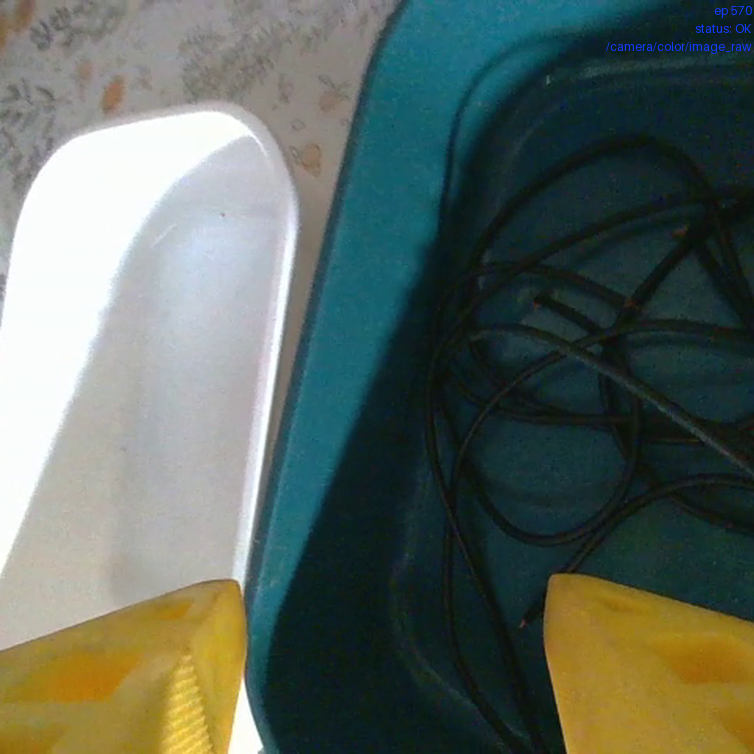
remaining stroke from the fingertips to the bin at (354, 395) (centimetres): 9.8
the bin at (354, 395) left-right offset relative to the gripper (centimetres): left 1.1
